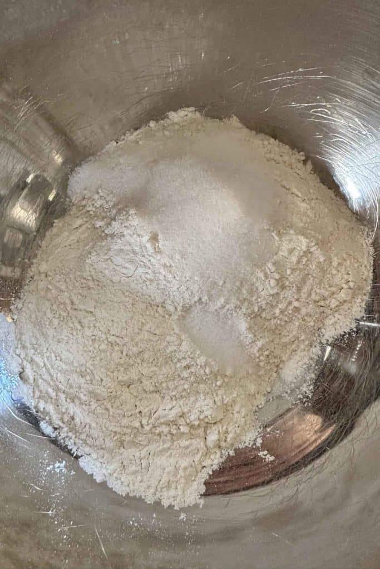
what depth is the dry ingredient pile at pixel (184,299) at
0.253 meters

From this vantage point, how far off is the surface at (87,294)?
0.253 meters

depth from camera for the surface at (36,300)
0.259 meters

